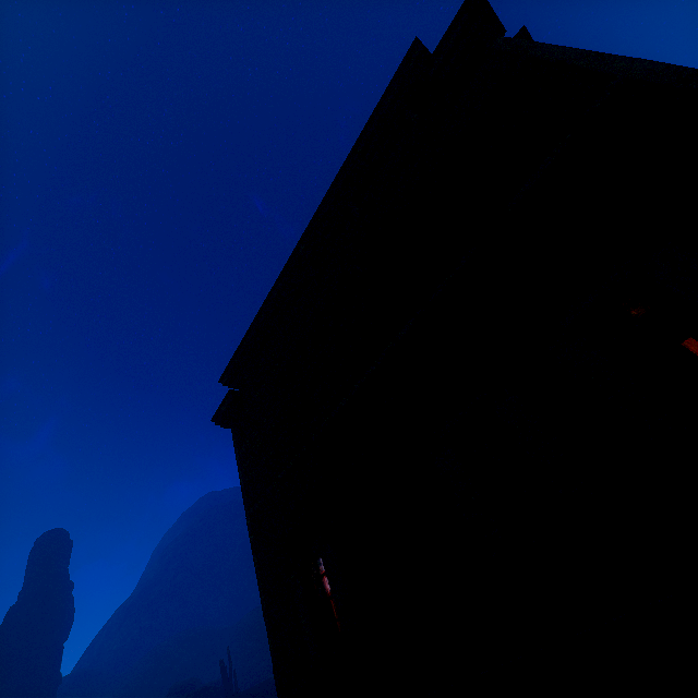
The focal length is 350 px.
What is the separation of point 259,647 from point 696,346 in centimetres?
7194

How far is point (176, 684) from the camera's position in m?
49.9

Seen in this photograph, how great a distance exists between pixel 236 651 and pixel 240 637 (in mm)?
1977

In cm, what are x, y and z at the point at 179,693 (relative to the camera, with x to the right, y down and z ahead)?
(-2363, 4794, 4862)

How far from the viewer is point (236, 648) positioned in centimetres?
5919

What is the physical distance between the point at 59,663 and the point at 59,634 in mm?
3844

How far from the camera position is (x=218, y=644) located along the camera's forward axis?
64.7 meters

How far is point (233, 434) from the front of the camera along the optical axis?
9.66 metres

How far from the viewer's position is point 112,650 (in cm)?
7569

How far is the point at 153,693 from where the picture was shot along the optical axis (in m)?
57.1

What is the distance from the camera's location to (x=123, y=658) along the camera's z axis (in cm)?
7350

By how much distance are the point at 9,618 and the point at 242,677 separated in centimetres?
3726

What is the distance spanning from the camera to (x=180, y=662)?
61.2 m

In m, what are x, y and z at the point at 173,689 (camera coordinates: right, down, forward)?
(-24.51, 47.73, 48.88)

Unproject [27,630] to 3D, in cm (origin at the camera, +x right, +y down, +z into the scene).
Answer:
(-4858, 4264, 5278)

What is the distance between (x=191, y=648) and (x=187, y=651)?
0.82 metres

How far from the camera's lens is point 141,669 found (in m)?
62.4
